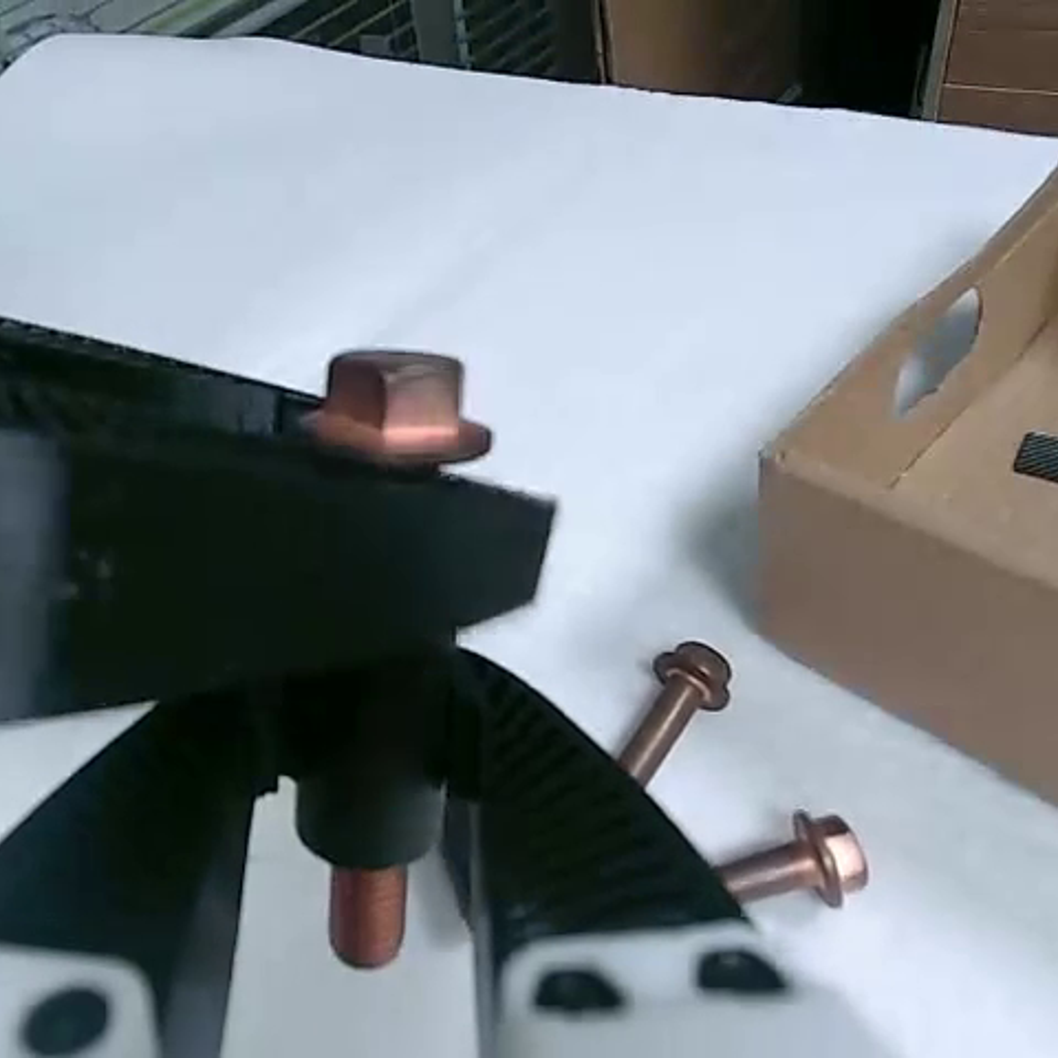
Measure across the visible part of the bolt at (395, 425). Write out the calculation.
Real size ≈ 1.2 cm
Edge pixels: (395, 351), (395, 466)
Size in the image = 466 − 351 = 115 px
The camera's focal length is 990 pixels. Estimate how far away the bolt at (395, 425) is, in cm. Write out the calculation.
Distance = focal length × real size / size in the image = 990 × 1.2 / 115 = 10.3 cm
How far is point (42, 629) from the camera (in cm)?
7.5
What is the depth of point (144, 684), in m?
0.082
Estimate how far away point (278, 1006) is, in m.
0.228
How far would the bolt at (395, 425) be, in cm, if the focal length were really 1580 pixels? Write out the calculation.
Distance = focal length × real size / size in the image = 1580 × 1.2 / 115 = 16.5 cm
